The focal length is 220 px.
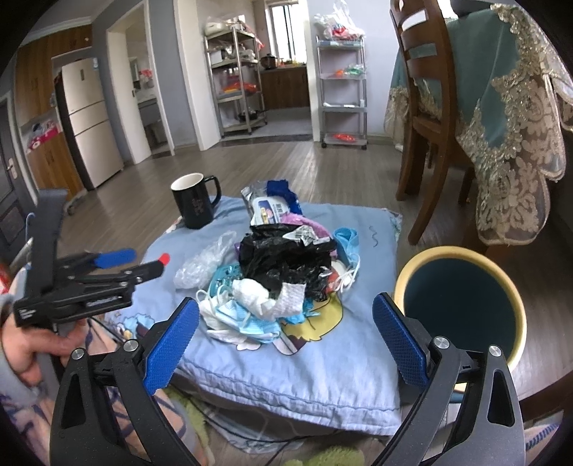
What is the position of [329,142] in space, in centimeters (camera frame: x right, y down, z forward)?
(31.9, -70.9, 154.2)

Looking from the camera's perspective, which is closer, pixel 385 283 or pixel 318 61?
pixel 385 283

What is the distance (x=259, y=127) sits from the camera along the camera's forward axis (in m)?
2.480

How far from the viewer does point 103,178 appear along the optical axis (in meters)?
1.972

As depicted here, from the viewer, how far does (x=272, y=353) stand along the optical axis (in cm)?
26.4

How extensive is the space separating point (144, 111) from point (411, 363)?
145.44 inches

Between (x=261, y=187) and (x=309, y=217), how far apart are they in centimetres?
13.7

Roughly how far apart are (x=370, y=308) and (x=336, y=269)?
0.086 meters

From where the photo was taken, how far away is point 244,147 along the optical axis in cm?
185.1

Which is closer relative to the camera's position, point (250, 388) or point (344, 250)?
point (250, 388)

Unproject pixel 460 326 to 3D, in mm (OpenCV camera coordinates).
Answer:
(377, 196, 339)

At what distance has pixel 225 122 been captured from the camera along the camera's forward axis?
7.514ft

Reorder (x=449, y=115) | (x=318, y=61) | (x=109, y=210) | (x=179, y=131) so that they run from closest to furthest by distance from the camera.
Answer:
(x=449, y=115)
(x=318, y=61)
(x=109, y=210)
(x=179, y=131)

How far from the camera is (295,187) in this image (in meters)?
1.117

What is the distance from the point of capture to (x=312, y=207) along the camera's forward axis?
50.9 centimetres

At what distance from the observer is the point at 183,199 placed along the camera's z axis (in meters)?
0.447

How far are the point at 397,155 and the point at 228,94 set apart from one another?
1.831m

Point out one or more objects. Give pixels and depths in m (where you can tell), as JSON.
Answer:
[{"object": "black mug", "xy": [195, 202], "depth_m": 0.461}, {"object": "draped table", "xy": [512, 107]}, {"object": "light blue cartoon cushion", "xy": [358, 344], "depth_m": 0.255}, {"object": "blue-and-silver packet", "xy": [269, 208], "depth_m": 0.386}, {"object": "wooden chair", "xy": [430, 118], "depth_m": 0.578}, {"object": "black plastic bag", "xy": [287, 258], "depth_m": 0.293}]
